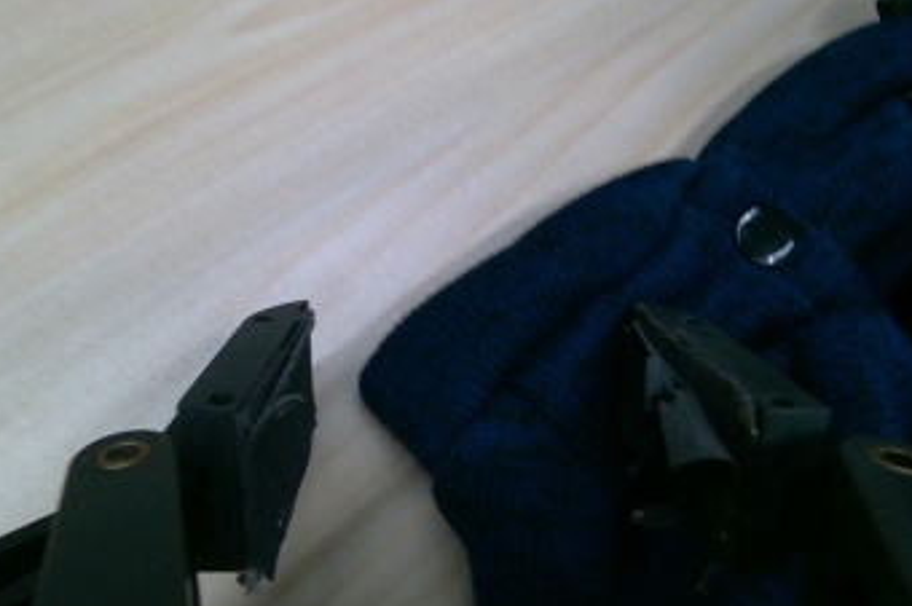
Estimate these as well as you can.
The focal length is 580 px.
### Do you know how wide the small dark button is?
Approximately 0.01 metres.

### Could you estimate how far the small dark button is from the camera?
Its depth is about 0.10 metres.

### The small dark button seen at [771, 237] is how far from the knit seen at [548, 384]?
Around 0.05 metres.

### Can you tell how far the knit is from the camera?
The knit sits about 0.09 metres away.

